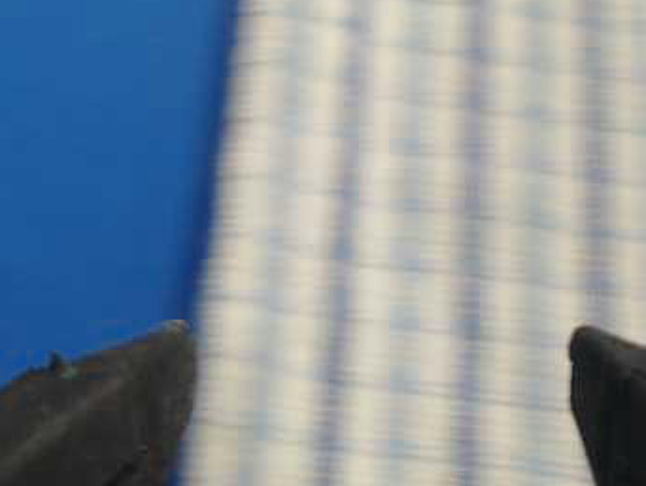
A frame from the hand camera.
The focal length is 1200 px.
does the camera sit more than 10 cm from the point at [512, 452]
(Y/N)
Y.
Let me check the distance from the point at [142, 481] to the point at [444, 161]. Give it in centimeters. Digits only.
13.4
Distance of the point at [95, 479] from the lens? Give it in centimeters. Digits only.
12.7
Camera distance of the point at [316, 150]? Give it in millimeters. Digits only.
260
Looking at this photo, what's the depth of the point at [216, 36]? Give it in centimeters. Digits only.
26.9
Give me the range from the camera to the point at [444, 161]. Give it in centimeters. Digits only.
26.2
